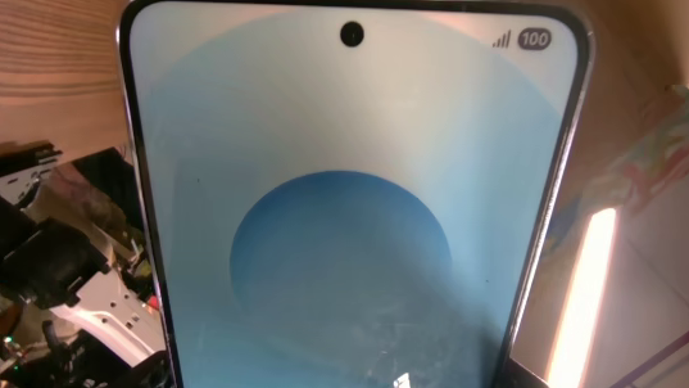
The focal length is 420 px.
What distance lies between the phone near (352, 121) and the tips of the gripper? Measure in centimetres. 5.8 cm
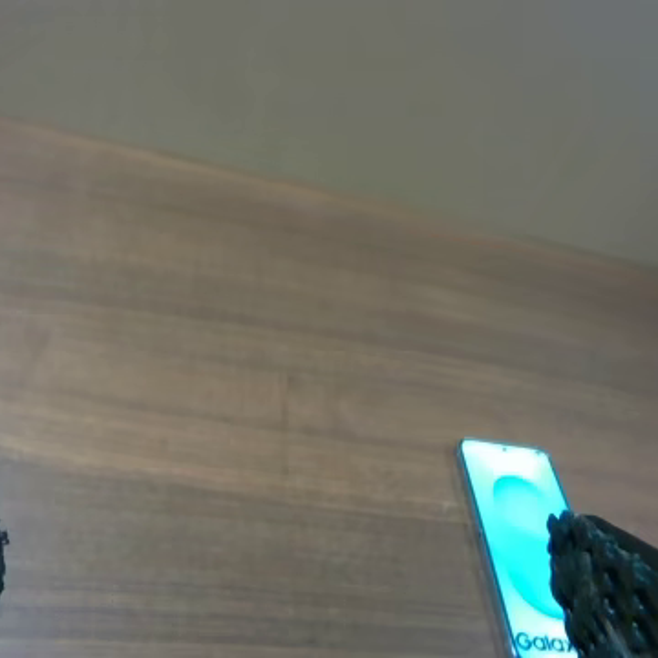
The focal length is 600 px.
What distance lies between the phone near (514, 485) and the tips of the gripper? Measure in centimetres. 34.1 cm
